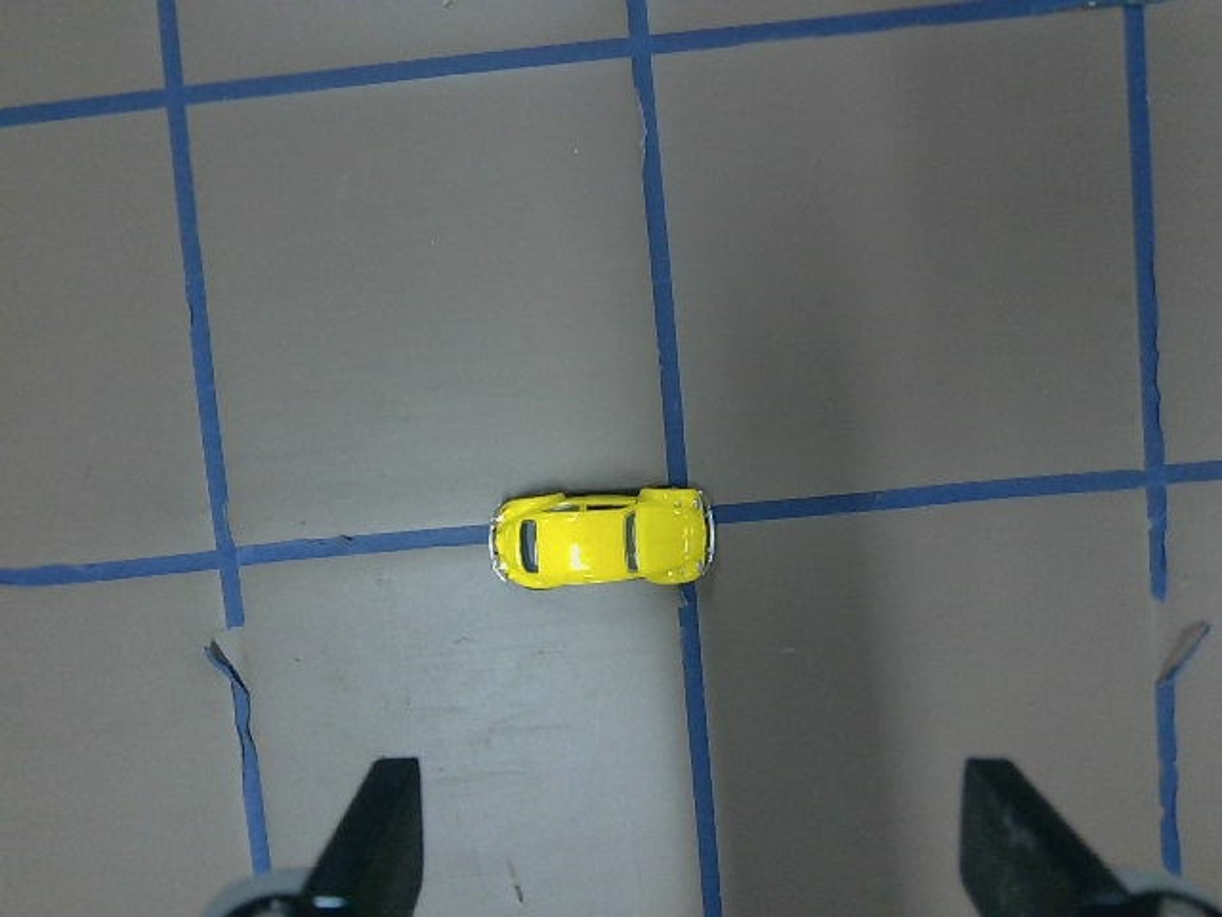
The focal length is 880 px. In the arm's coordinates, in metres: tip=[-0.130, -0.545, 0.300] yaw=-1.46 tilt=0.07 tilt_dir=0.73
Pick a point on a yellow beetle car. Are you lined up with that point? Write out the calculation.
Yellow beetle car: at (554, 539)
Where the gripper would land: (665, 554)
Gap right in the image ≈ -0.052 m
Gap up in the image ≈ 0.008 m
Image right, in the arm's axes = (cos(yaw), sin(yaw)) = (cos(-1.46), sin(-1.46)) = (0.111, -0.994)
Image up, in the arm's axes = (-sin(yaw), cos(yaw)) = (0.994, 0.111)
Move = gap right * image right + gap up * image up = -0.052 * (0.111, -0.994) + 0.008 * (0.994, 0.111) = (0.002, 0.053) m
New position = tip + move = (-0.130, -0.545) + (0.002, 0.053) = (-0.128, -0.492) m
Length of the move = sqrt(0.002^2 + 0.053^2) = 0.053 m
Lined up (within 0.02 m)? 0.053 >= 0.02, so no
